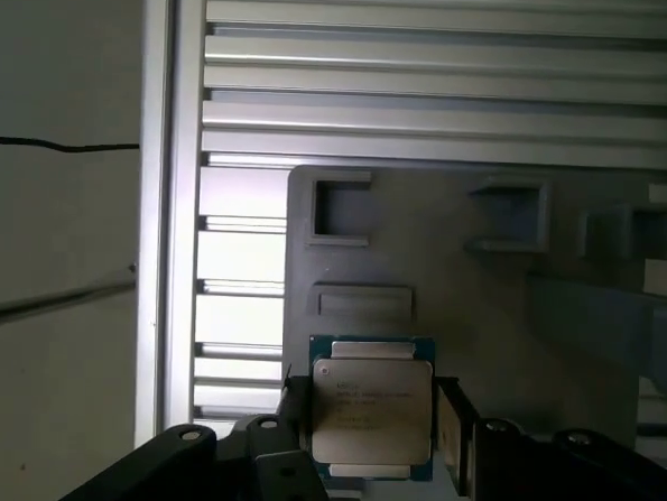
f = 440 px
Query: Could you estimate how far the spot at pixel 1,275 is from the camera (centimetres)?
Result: ~111.7 cm
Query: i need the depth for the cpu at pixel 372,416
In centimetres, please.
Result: ~15.5 cm
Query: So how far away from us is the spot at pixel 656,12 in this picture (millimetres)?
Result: ~266 mm
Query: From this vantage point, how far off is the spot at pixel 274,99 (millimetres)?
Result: ~274 mm
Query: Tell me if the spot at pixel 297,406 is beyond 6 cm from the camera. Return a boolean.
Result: true
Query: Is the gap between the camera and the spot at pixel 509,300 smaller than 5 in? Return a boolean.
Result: false
